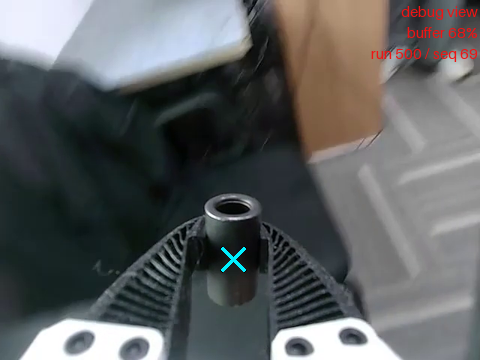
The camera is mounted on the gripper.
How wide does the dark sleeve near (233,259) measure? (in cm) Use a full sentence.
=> Side to side, the width of the dark sleeve near (233,259) is about 1.8 centimetres.
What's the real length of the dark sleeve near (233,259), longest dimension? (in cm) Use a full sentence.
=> A ruler laid along the dark sleeve near (233,259) would read about 4.3 centimetres.
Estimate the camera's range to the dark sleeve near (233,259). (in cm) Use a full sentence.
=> The distance between the lens and the dark sleeve near (233,259) is 12.3 centimetres.
